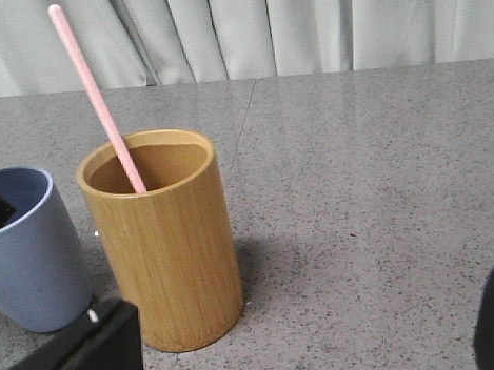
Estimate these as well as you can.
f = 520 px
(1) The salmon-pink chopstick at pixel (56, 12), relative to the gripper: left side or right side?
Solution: left
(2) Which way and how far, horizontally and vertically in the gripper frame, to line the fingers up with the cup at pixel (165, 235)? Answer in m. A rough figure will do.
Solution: left 0.08; down 0.06
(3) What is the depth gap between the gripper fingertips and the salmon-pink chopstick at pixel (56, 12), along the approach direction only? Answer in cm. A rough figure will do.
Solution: 23
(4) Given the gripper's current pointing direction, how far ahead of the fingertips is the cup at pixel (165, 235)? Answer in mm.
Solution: 172
